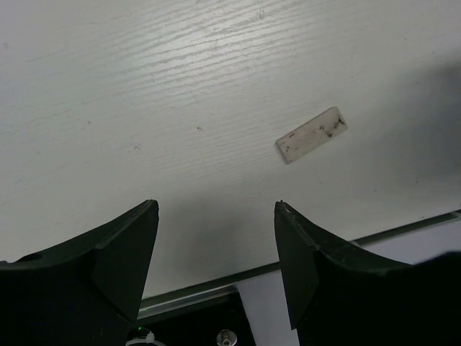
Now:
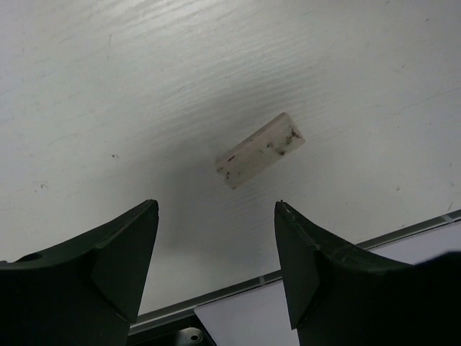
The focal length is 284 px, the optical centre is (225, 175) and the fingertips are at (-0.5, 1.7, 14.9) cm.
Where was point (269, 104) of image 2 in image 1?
[323, 99]
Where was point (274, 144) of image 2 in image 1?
[325, 127]
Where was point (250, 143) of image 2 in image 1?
[306, 125]
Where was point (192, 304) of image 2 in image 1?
[236, 279]
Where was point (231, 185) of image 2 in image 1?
[289, 158]
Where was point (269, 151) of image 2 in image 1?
[320, 132]
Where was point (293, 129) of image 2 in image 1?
[339, 117]
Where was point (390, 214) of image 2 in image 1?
[412, 205]
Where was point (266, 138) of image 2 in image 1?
[319, 122]
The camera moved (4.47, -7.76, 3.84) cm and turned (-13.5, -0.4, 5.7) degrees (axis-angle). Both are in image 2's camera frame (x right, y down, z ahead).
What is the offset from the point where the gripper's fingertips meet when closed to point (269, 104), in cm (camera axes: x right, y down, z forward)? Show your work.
Same point in image 1: (323, 99)
Lens distortion: small
Corrected for the turn = (323, 99) rotated by (13.5, 0.4, -5.7) degrees = (323, 10)
Parallax in y = 10 - 104 = -94 px
Pixels from centre = 10 - 175 = -165 px
Depth = (focal length * move down - pixels from centre * move ahead) / parallax = (284 * (-7.76) - (-165) * 3.84) / (-94) = (-2203.84 - (-633.6)) / (-94) = -1570.24 / (-94) = 16.7 cm
Right of the camera = (x - centre x) * depth / focal length = (269 - 225) * 16.7 / 284 = 2.6 cm
Down from the camera = (y - centre y) * depth / focal length = (104 - 175) * 16.7 / 284 = -4.2 cm
From the fingertips = (right, down, depth) - fingertips = (2.6, -4.2, 16.7) - (-0.5, 1.7, 14.9) = (3.1, -5.9, 1.8) cm
Between the fingers? no
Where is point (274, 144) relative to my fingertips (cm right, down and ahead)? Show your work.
Same point in image 1: (325, 127)
Lens distortion: small
Corrected for the turn = (325, 127) rotated by (13.5, 0.4, -5.7) degrees = (326, 43)
Parallax in y = 43 - 144 = -101 px
Pixels from centre = 43 - 175 = -132 px
Depth = (focal length * move down - pixels from centre * move ahead) / parallax = (284 * (-7.76) - (-132) * 3.84) / (-101) = (-2203.84 - (-506.88)) / (-101) = -1696.96 / (-101) = 16.8 cm
Right of the camera = (x - centre x) * depth / focal length = (274 - 225) * 16.8 / 284 = 2.9 cm
Down from the camera = (y - centre y) * depth / focal length = (144 - 175) * 16.8 / 284 = -1.8 cm
From the fingertips = (right, down, depth) - fingertips = (2.9, -1.8, 16.8) - (-0.5, 1.7, 14.9) = (3.4, -3.5, 1.9) cm
Between the fingers? no
